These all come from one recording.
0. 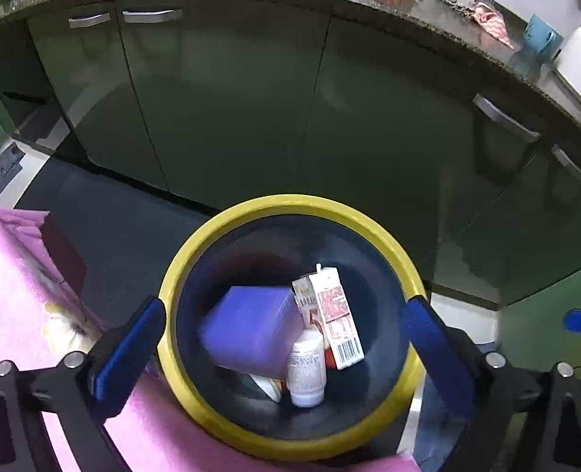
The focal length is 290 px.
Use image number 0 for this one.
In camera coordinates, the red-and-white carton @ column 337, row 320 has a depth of 0.308 metres.
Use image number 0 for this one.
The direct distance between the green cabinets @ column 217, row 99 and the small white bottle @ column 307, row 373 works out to 0.490 metres.
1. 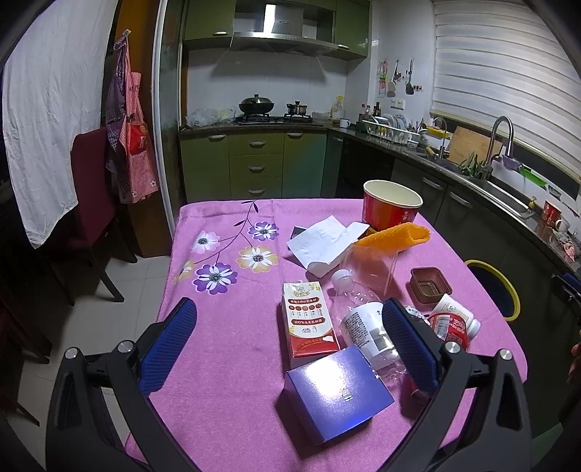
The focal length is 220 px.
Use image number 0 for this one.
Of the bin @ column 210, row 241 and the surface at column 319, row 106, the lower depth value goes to the bin @ column 210, row 241.
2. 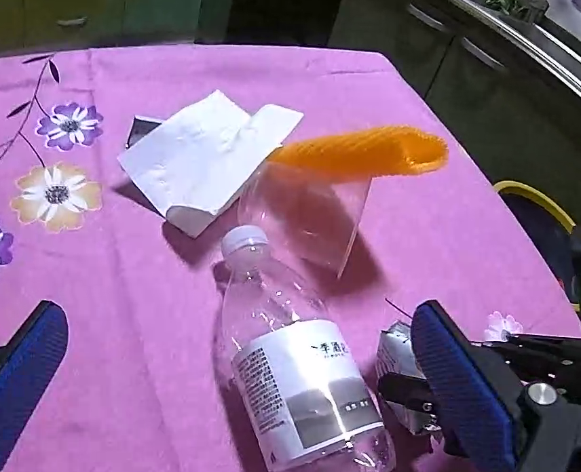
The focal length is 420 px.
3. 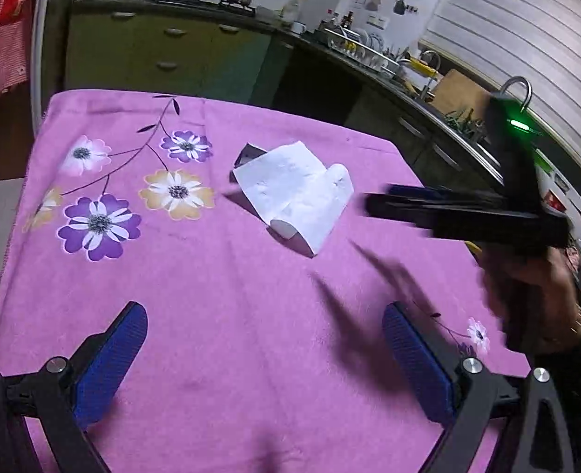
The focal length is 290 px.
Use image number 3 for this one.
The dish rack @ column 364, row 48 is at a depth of 1.292 metres.
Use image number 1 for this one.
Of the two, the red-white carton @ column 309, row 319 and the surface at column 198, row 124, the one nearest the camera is the red-white carton @ column 309, row 319.
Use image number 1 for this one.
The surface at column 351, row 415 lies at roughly 0.137 metres from the camera.
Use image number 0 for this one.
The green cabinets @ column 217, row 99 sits 0.503 metres from the camera.
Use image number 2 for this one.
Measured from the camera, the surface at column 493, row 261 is 0.376 metres away.
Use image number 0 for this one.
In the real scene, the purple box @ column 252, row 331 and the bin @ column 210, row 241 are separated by 0.087 metres, point to point.
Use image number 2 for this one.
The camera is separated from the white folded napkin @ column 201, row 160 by 0.317 metres.
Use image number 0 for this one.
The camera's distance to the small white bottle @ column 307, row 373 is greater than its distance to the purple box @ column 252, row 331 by 0.045 metres.
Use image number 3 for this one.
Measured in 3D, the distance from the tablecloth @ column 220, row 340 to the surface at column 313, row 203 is 0.162 metres.
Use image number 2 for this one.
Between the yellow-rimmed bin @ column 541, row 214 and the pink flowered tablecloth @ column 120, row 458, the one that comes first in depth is the pink flowered tablecloth.
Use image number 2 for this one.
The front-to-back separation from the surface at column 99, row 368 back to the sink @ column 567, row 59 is 0.673 metres.
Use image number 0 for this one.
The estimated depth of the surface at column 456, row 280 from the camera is 0.814 metres.
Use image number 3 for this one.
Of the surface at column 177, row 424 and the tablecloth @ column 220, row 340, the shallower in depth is the surface at column 177, row 424.
